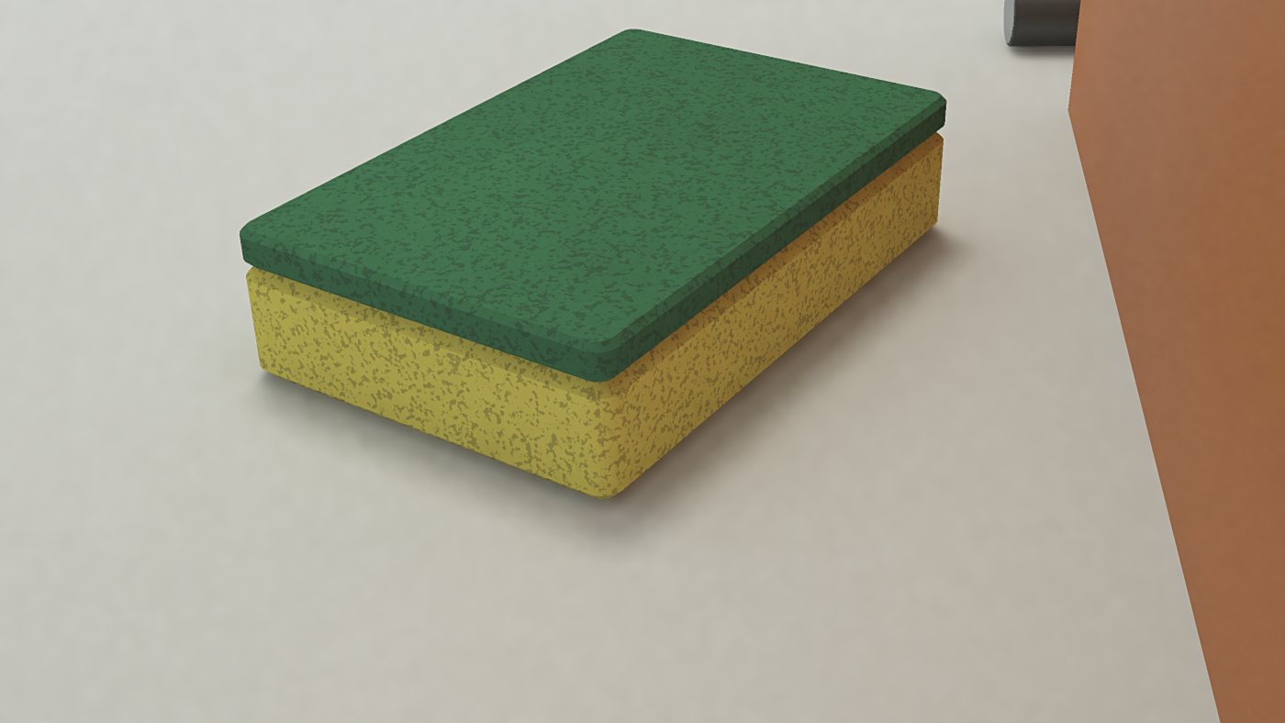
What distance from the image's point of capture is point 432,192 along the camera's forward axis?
0.25 meters

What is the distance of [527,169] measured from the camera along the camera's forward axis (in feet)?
0.85

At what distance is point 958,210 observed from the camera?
301 mm

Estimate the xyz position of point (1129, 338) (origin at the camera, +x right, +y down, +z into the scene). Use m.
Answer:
(0.075, -0.004, 0.256)

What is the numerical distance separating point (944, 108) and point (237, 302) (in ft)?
0.40

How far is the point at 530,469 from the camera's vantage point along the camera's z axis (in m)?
0.23

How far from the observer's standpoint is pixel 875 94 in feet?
0.93

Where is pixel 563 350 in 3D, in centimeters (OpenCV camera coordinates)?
(-1.0, -0.1, 21.4)

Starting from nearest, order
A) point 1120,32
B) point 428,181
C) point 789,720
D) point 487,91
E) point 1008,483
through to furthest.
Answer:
point 789,720
point 1008,483
point 428,181
point 1120,32
point 487,91

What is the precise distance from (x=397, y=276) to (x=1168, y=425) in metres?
0.11

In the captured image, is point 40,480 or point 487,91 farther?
point 487,91

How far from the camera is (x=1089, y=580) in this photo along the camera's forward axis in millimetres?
208

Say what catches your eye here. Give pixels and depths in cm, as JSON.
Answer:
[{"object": "sponge", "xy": [596, 250], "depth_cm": 23.3}]

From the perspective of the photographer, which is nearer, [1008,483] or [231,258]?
[1008,483]

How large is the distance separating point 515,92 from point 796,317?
2.67 inches

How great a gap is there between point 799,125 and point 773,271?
0.123 ft

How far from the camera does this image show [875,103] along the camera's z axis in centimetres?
27.9

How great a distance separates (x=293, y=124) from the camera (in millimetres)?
342
